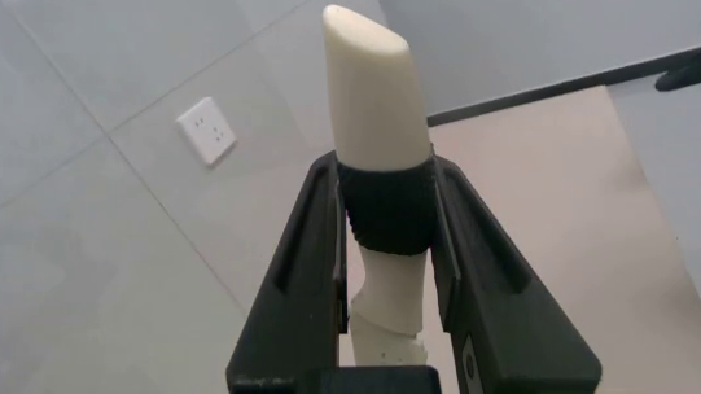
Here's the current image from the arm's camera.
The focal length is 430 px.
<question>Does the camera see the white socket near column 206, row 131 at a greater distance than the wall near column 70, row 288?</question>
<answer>Yep.</answer>
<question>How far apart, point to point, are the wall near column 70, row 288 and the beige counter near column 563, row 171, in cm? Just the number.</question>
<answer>75.7</answer>
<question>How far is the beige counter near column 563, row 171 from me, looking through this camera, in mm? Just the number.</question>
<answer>752</answer>
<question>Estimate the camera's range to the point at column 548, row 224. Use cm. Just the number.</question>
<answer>66.5</answer>
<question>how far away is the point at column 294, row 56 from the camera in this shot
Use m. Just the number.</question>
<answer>0.920</answer>
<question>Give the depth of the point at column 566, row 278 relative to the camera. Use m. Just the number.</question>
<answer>0.569</answer>
